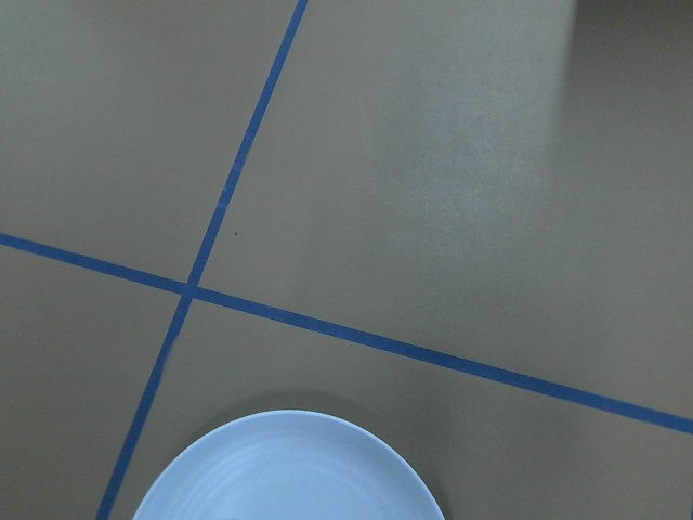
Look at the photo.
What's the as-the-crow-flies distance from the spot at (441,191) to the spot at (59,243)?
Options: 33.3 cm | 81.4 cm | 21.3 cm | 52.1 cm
33.3 cm
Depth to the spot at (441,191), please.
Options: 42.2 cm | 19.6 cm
42.2 cm
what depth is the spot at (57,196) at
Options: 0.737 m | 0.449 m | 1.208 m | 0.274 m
0.449 m
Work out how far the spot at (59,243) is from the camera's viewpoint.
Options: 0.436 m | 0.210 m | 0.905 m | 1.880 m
0.436 m
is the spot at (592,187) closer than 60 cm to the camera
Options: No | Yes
Yes
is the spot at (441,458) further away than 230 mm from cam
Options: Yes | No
Yes
